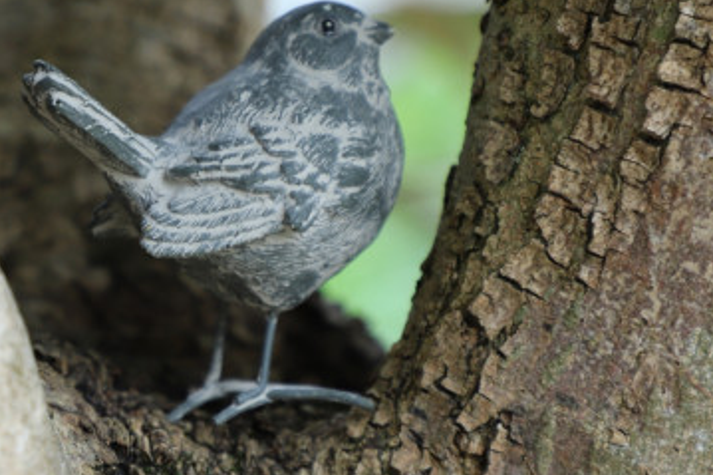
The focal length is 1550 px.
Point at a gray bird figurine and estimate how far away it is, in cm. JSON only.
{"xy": [255, 177], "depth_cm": 45.7}
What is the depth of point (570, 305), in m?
0.439
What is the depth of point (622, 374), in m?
0.433
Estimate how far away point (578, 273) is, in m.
0.438
